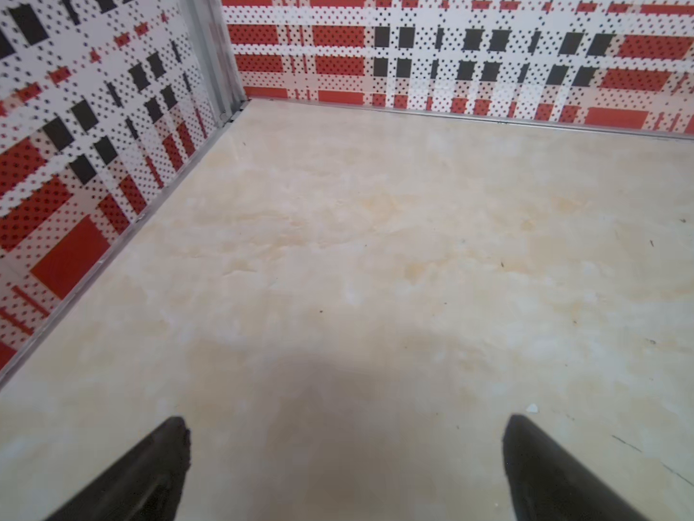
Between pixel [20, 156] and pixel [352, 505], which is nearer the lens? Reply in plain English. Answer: It's pixel [352, 505].
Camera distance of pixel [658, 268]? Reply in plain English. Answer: Around 0.251 m.
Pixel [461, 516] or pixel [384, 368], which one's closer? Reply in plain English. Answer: Pixel [461, 516], I think.
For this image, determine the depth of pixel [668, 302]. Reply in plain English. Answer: 0.232 m or so.
